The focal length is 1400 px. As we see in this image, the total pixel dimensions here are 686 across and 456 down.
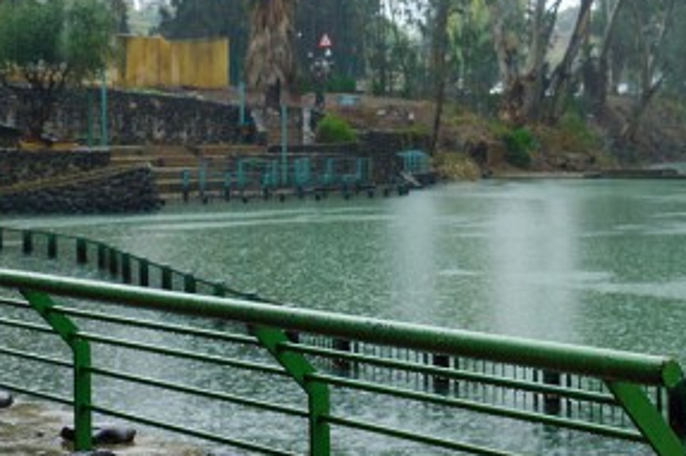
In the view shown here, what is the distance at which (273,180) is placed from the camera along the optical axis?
1735 inches

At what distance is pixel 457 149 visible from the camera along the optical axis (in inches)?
2324

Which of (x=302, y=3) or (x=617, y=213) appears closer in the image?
(x=617, y=213)

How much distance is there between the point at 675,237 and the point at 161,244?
10.1 metres

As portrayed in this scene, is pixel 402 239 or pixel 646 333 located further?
pixel 402 239

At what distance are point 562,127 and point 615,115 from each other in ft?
34.2

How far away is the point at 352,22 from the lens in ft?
227

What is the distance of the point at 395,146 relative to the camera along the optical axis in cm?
5155

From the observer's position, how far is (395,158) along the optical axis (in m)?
50.7

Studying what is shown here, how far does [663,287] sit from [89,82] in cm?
3214

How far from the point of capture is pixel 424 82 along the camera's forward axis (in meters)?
70.2

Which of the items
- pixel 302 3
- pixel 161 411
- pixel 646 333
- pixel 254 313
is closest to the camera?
pixel 254 313

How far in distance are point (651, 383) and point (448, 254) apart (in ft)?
69.8

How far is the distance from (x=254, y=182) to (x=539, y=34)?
24.5m

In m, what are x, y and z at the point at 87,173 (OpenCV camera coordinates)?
(-6.57, -1.43, 36.53)

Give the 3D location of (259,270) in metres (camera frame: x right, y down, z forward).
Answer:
(-1.29, 0.66, 21.85)

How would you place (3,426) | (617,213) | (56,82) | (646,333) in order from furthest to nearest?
(56,82), (617,213), (646,333), (3,426)

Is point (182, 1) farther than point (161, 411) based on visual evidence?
Yes

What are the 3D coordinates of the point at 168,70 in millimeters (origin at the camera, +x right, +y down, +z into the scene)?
(-7422, -6735, 60128)

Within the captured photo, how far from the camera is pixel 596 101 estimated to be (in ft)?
243

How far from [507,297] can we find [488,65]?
57108 mm

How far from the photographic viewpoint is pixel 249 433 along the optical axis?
1056 centimetres

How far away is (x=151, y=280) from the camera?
21241 millimetres
